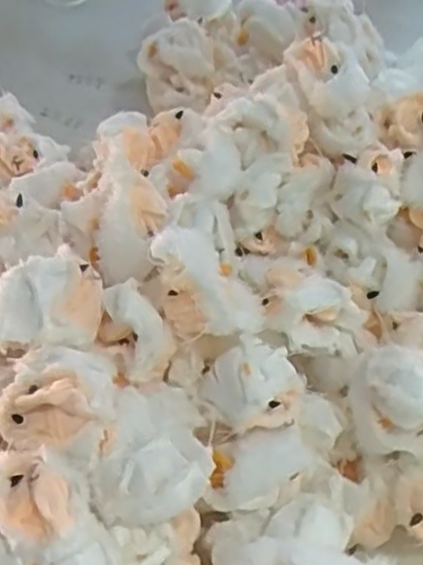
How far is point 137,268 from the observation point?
0.385 m

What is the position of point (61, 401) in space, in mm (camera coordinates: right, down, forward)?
(-67, 53, 316)

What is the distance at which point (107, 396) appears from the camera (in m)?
0.327

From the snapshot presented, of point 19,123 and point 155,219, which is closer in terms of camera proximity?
point 155,219

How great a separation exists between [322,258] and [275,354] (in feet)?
0.302

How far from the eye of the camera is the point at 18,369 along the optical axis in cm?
33.0

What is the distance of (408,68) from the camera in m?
0.540

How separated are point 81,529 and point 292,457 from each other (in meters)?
0.112

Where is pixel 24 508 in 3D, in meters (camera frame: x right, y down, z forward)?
(-0.077, 0.094, 0.290)

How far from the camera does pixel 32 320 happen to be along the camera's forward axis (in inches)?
13.30

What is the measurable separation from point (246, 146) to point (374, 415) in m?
0.183

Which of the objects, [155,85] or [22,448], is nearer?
[22,448]

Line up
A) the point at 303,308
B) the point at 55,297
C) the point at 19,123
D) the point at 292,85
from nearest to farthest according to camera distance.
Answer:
the point at 55,297
the point at 303,308
the point at 292,85
the point at 19,123

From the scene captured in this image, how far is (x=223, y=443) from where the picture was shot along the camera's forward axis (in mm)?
365

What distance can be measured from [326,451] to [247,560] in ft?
0.279

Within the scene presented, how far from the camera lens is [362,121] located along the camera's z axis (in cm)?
46.4

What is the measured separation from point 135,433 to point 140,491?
0.029 metres

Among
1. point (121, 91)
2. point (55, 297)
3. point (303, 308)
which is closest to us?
point (55, 297)

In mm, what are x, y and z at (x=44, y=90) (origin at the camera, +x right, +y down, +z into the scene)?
(-166, -190, 706)

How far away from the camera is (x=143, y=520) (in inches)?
12.69

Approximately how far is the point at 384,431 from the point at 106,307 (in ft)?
0.502

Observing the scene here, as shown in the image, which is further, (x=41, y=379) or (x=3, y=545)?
(x=41, y=379)

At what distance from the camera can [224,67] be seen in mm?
597
